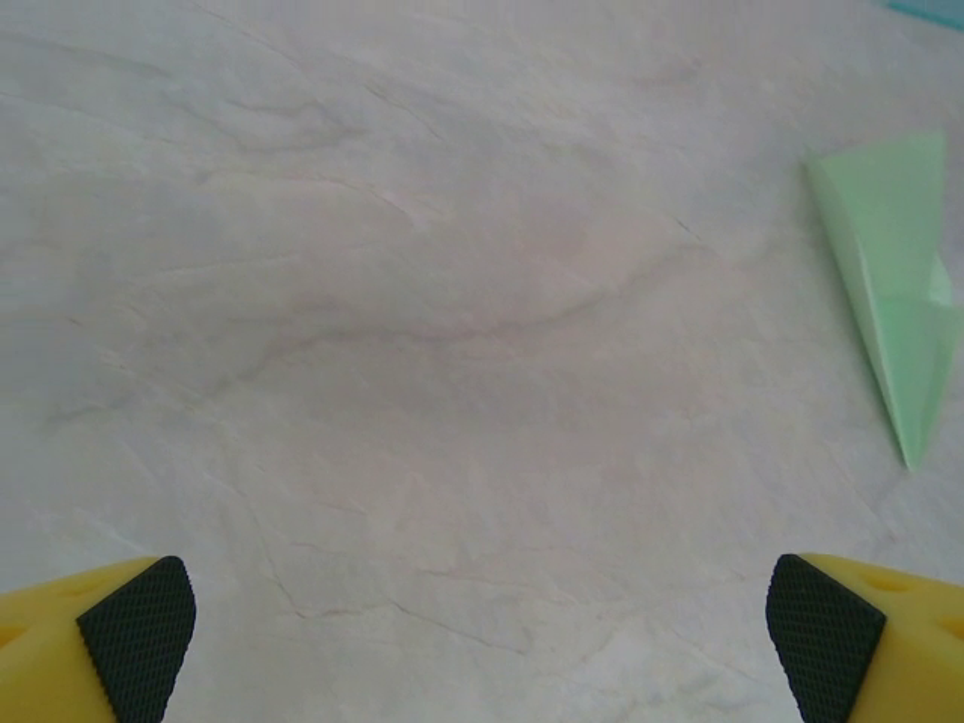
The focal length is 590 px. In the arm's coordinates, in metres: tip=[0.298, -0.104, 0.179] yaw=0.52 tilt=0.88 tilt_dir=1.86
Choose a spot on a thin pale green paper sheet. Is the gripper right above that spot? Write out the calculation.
Thin pale green paper sheet: at (878, 192)
Spot straight below the gripper: (368, 599)
Gap right in the picture: about 0.325 m
Gap up in the picture: about 0.253 m
Picture right, in the arm's axes = (cos(yaw), sin(yaw)) = (cos(0.52), sin(0.52)) = (0.868, 0.497)
Picture up, in the arm's axes = (-sin(yaw), cos(yaw)) = (-0.497, 0.868)
Move = gap right * picture right + gap up * picture up = 0.325 * (0.868, 0.497) + 0.253 * (-0.497, 0.868) = (0.156, 0.381) m
New position = tip + move = (0.298, -0.104) + (0.156, 0.381) = (0.454, 0.277) m
Distance to move = sqrt(0.156^2 + 0.381^2) = 0.412 m
Lined up (within 0.02 m)? 0.412 >= 0.02, so no
